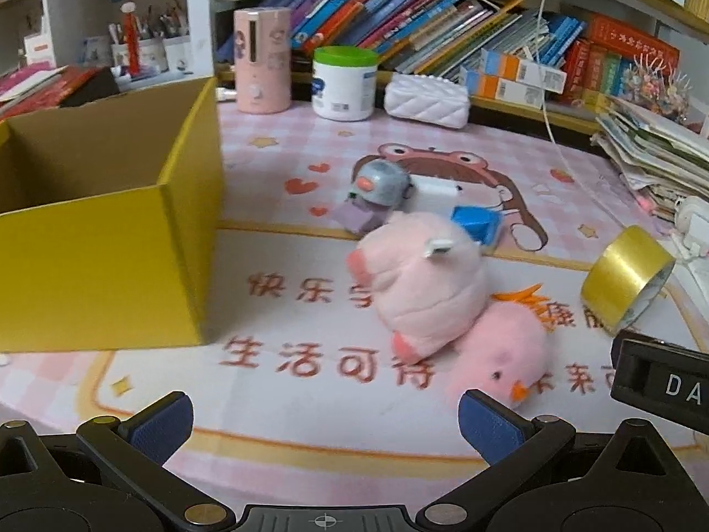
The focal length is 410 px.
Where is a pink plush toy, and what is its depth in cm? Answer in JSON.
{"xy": [422, 266], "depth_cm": 21.1}
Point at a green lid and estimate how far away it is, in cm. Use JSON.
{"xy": [342, 56], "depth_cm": 51.3}
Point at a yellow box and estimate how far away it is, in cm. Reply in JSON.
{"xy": [71, 232], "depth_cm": 18.3}
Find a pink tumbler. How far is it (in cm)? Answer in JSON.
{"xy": [263, 78], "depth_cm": 53.3}
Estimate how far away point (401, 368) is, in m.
0.26
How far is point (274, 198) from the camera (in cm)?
39.5
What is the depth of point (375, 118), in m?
0.57
